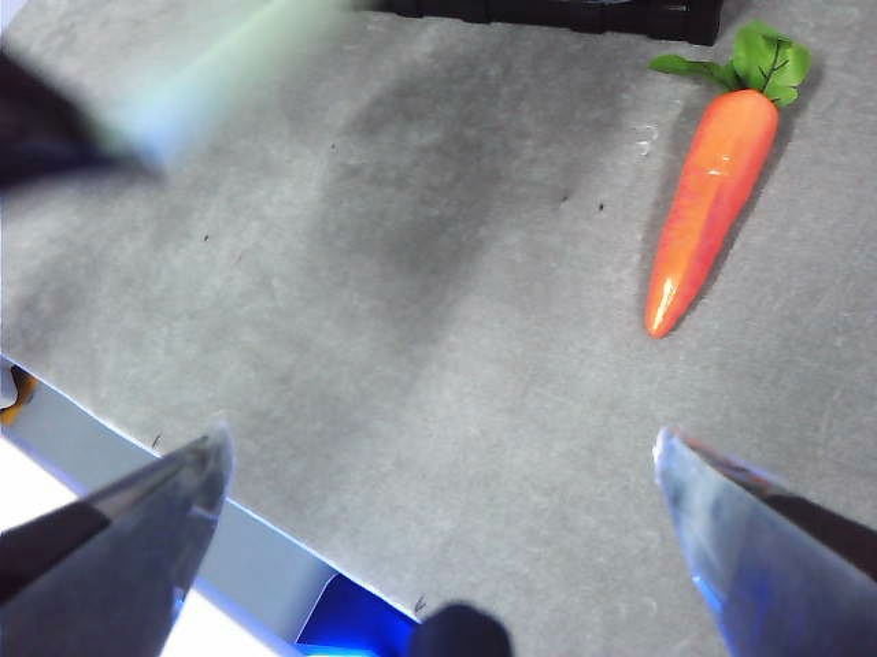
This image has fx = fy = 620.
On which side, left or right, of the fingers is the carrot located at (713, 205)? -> Right
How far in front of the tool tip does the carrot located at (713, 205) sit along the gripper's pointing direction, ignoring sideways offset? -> Around 0.207 m
